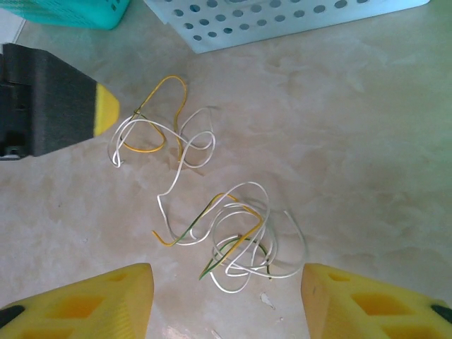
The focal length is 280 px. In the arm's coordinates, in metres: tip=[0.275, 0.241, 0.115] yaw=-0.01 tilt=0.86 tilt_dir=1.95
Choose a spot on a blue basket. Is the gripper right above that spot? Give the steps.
Blue basket: at (282, 21)
Going straight down, the gripper lands at: (290, 272)
Error right in the picture ≈ 0.013 m (as if seen from straight overhead; perspective puts the point's pixel left of the landing spot)
Error up in the picture ≈ 0.187 m
Picture right, in the arm's axes = (cos(yaw), sin(yaw)) = (cos(-0.01), sin(-0.01)) = (1.000, -0.010)
Picture up, in the arm's axes = (-sin(yaw), cos(yaw)) = (0.010, 1.000)
Move = error right · picture right + error up · picture up = 0.013 · (1.000, -0.010) + 0.187 · (0.010, 1.000) = (0.015, 0.187) m
New position = tip + move = (0.275, 0.241) + (0.015, 0.187) = (0.290, 0.428) m
Distance to move = √(0.015² + 0.187²) = 0.188 m
Lined up (within 0.02 m)? 0.188 ≥ 0.02, so no
